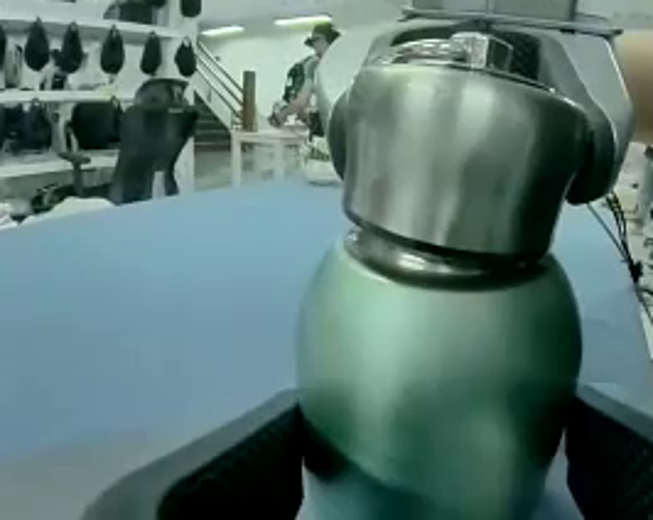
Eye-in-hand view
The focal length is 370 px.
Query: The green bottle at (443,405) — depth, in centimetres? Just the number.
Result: 7.5
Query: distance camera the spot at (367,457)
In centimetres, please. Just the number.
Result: 10.0
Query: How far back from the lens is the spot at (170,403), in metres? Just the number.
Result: 0.185
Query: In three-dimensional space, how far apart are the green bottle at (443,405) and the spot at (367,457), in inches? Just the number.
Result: 1.5
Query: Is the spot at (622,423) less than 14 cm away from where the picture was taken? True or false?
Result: true
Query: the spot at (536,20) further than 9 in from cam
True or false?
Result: false
